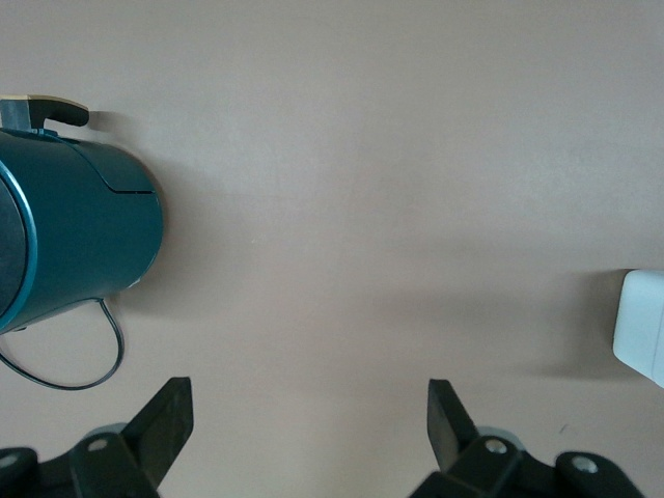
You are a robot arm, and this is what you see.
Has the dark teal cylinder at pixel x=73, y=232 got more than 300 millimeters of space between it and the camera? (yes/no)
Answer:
yes
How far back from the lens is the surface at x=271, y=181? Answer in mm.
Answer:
~598 millimeters
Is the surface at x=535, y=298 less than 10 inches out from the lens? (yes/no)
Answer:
no
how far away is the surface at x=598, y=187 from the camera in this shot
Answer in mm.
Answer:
~583 millimeters
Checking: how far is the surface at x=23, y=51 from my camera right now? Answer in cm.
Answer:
~58.3 centimeters
